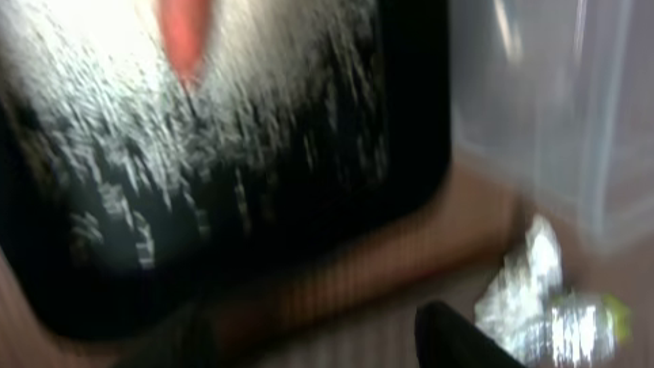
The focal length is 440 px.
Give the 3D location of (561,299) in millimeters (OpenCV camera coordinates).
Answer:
(202, 100, 390)

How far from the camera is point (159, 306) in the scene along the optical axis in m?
0.185

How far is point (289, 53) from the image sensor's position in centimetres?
20.1

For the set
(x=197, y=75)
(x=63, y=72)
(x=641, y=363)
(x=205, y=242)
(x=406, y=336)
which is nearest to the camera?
(x=63, y=72)

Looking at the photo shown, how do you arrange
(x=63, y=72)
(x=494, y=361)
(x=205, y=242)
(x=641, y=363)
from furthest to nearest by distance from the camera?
(x=641, y=363) → (x=205, y=242) → (x=63, y=72) → (x=494, y=361)

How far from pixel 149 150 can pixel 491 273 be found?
0.903ft

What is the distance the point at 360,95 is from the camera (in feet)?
0.745

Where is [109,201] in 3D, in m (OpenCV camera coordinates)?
(-0.093, 0.008, 0.185)

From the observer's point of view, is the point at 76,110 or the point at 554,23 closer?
the point at 76,110

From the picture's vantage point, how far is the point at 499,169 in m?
0.312

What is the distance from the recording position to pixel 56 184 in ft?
0.565

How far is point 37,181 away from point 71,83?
4.1 cm

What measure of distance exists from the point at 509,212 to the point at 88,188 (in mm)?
284

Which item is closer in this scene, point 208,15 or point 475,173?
point 208,15

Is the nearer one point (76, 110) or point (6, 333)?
point (76, 110)

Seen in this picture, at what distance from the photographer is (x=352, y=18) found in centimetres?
21.0

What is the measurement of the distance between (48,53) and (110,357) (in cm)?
14.7

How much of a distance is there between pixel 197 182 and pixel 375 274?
0.450ft

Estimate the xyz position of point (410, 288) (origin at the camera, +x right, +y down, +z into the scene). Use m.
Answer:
(0.057, 0.072, 0.308)

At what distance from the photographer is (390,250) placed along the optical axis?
286 millimetres

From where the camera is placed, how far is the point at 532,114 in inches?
11.66

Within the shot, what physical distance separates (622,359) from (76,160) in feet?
2.100

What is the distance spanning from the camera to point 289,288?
0.256 meters
